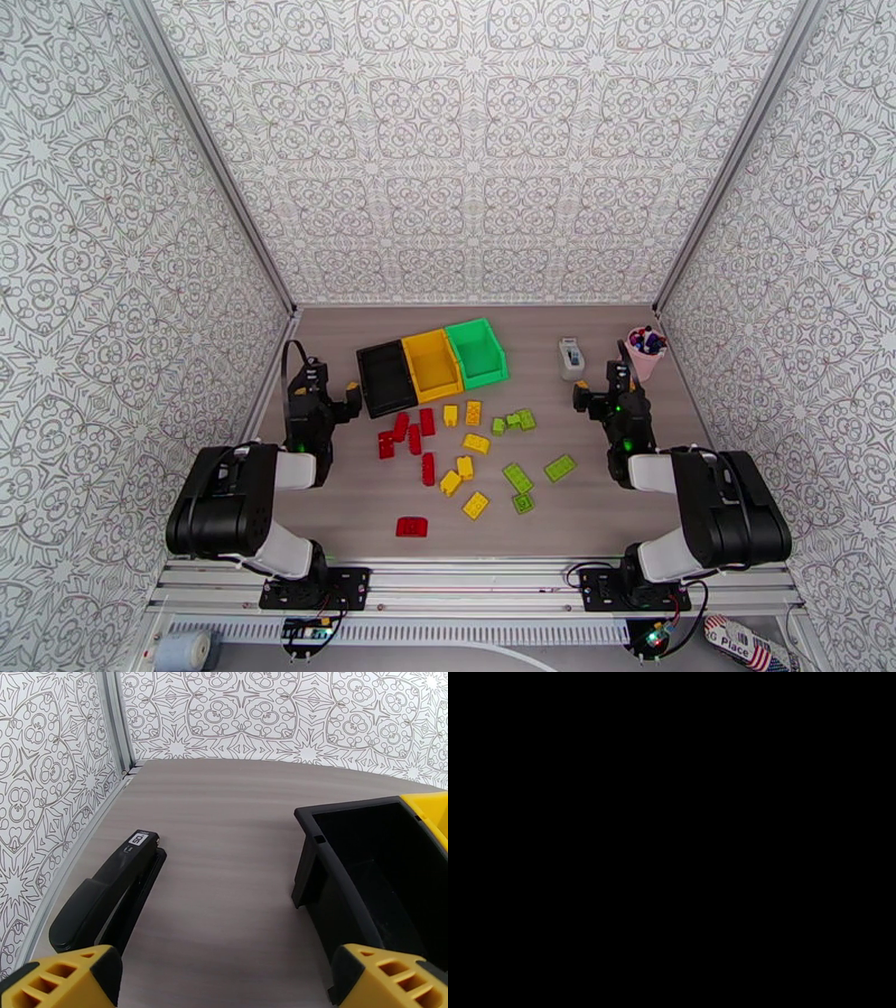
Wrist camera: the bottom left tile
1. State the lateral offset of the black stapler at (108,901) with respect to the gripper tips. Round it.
left by 0.08 metres
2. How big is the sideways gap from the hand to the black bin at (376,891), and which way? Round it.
right by 0.15 metres
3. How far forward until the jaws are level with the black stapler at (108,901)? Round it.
roughly 0.07 metres
